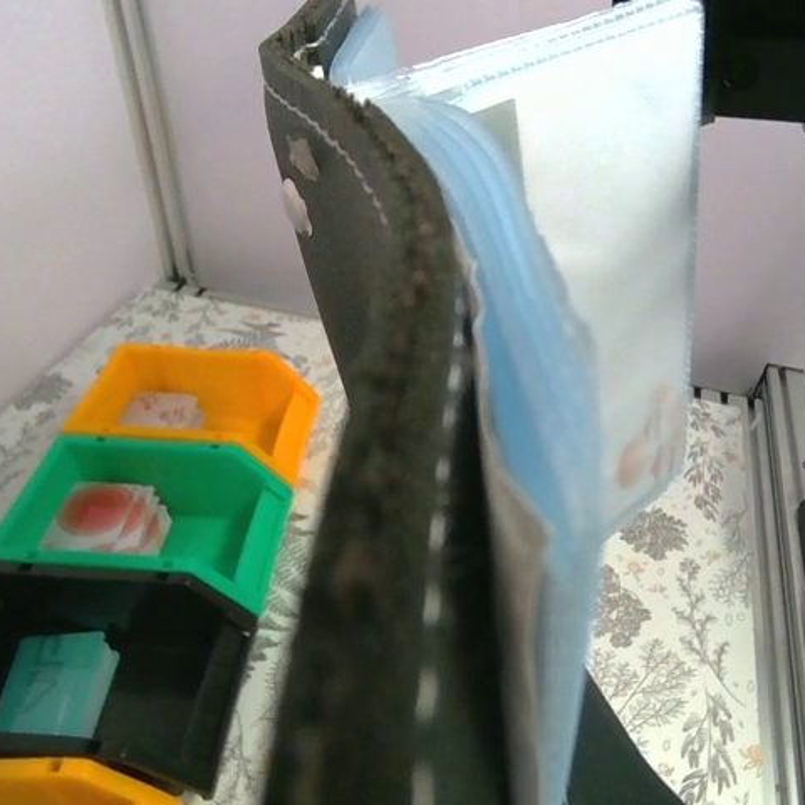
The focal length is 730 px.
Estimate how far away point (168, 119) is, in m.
0.801
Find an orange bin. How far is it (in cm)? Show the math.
Location: (255, 394)
Edges: (99, 376), (310, 425)
Apparent size = sqrt((310 - 99)**2 + (425 - 376)**2) = 217 px
True size ~ 18.6 cm
Distance = focal length * true size / apparent size = 730 * 18.6 / 217 = 62.6 cm
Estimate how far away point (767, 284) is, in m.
0.767
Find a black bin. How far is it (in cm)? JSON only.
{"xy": [175, 629], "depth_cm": 49.9}
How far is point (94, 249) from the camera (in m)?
0.769
